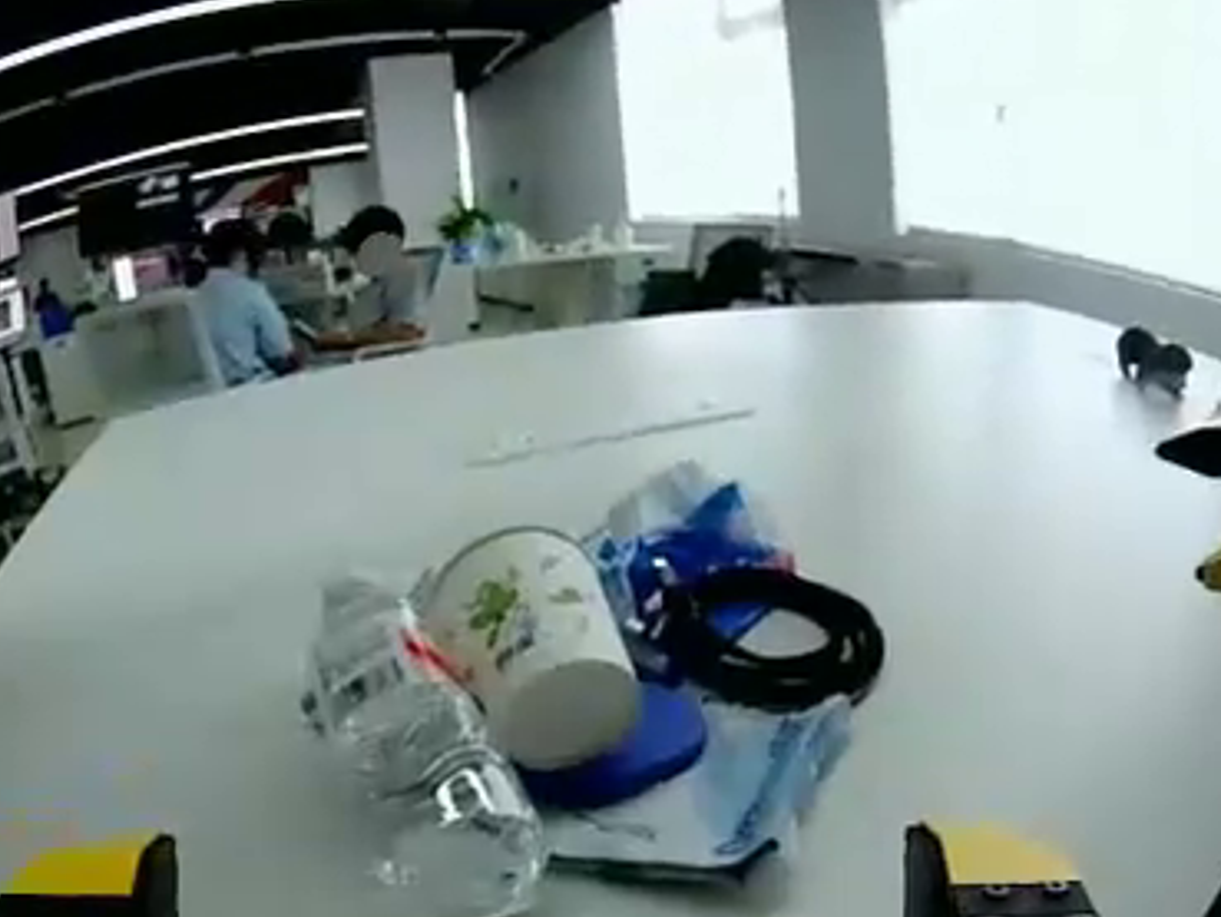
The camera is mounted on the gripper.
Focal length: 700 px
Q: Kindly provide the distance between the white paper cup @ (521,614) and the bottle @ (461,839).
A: 8.3cm.
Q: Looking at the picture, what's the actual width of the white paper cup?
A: 5.8cm.
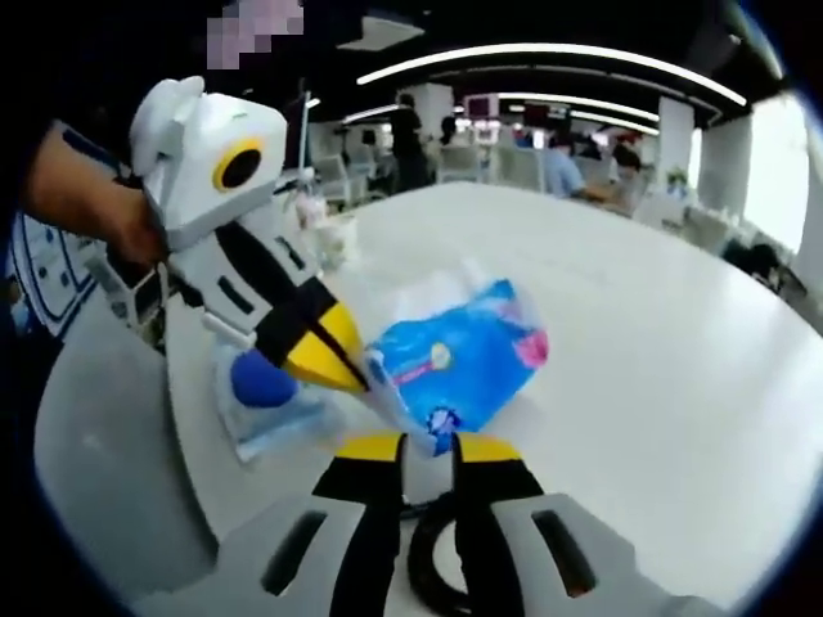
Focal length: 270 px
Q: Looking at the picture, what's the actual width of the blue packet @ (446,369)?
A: 6.9cm.
